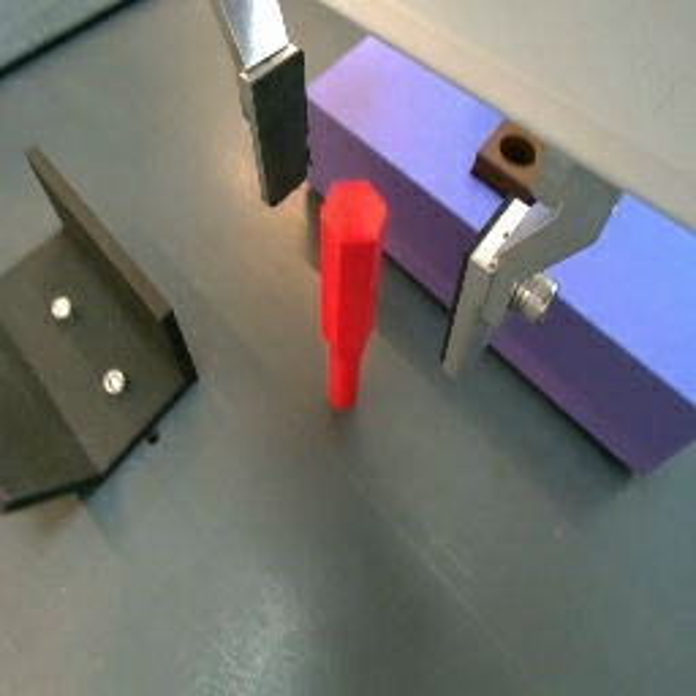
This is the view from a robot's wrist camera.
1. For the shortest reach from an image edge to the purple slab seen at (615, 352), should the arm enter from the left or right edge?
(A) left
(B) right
(B)
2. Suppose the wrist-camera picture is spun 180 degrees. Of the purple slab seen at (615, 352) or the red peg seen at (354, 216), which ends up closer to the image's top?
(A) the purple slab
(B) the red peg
(A)
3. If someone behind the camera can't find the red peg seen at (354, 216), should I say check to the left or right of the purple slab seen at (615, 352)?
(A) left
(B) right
(A)
